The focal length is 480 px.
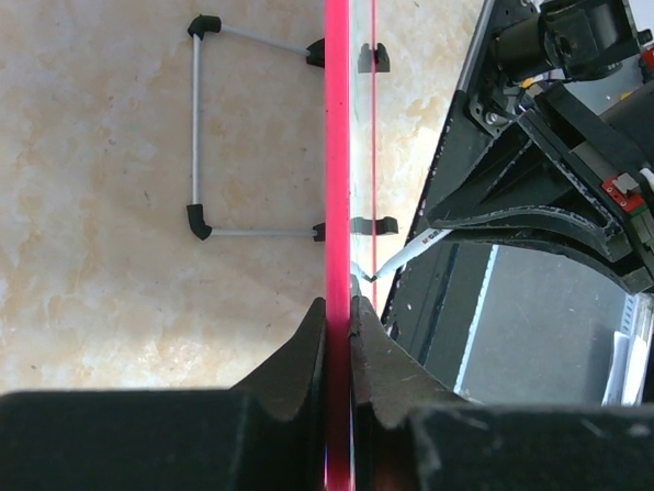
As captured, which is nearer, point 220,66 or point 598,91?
point 220,66

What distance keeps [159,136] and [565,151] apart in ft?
0.819

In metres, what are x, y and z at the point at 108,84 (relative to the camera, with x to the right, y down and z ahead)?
(-0.139, -0.103, 0.304)

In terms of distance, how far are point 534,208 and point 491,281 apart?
31.7cm

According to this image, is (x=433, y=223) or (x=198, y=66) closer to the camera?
(x=433, y=223)

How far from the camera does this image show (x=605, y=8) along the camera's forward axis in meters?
0.412

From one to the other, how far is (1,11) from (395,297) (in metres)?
0.354

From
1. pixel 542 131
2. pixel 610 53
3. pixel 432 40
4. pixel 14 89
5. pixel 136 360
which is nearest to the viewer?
pixel 542 131

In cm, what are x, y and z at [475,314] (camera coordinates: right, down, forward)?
(16.2, 7.5, 51.1)

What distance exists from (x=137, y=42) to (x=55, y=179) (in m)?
0.106

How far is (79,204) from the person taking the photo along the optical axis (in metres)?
0.293

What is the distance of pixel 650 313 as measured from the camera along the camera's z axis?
793 millimetres

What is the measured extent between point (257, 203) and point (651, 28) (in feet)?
1.257

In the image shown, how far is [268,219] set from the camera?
36.8cm

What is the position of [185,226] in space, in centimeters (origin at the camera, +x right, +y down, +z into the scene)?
(-9.7, -1.3, 33.1)

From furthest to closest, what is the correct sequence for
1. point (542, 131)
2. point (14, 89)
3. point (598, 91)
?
point (598, 91) → point (14, 89) → point (542, 131)

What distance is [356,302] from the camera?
5.29 inches

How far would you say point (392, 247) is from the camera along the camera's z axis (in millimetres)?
446

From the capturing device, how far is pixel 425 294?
0.470 m

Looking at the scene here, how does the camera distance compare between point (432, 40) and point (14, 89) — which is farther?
point (432, 40)

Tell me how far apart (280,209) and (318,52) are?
5.35 inches

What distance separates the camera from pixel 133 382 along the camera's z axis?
309 mm

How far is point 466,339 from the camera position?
501 mm
